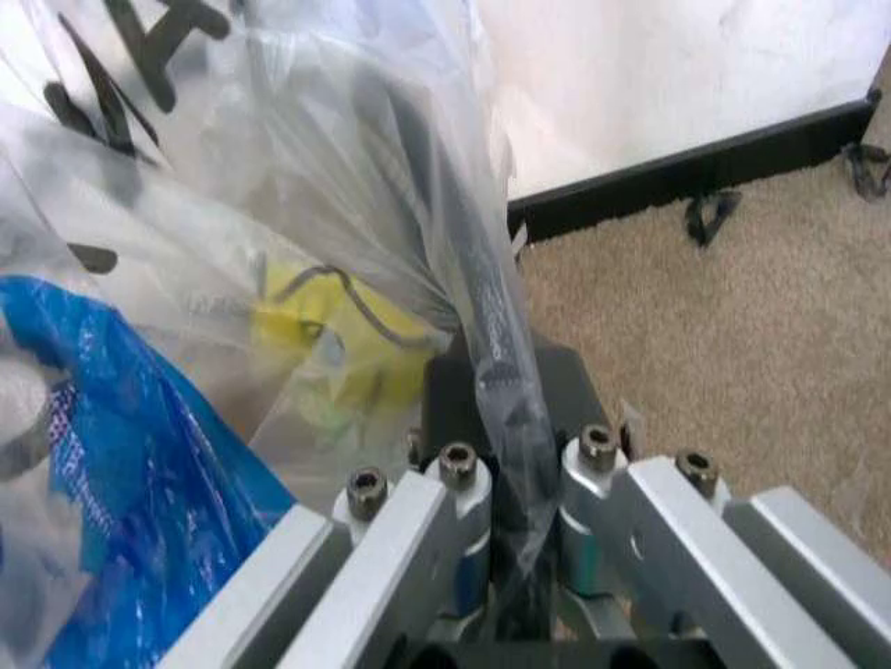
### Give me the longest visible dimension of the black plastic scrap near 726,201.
0.062 meters

